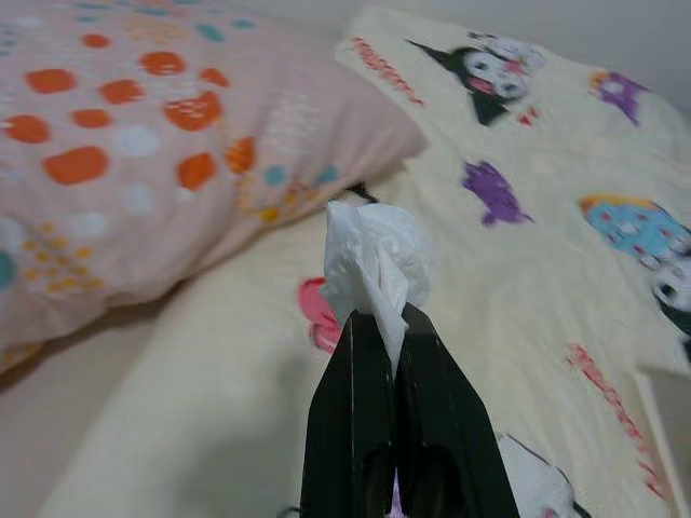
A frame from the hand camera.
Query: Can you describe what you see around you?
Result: I'm looking at a bed-like surface covered in cream fabric printed with cartoon characters and red lettering. A pink pillow with orange, white, teal and yellow shapes lies at the upper left. In front of me, my black gripper is pinching a crumpled white tissue.
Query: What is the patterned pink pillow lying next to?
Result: The pink pillow is lying next to the cream fabric with cartoon prints.
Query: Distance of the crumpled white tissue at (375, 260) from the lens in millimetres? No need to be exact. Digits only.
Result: 101
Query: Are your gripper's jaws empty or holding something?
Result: Holding something
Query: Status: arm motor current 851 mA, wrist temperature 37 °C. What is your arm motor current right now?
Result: My arm motor current is 851 mA.
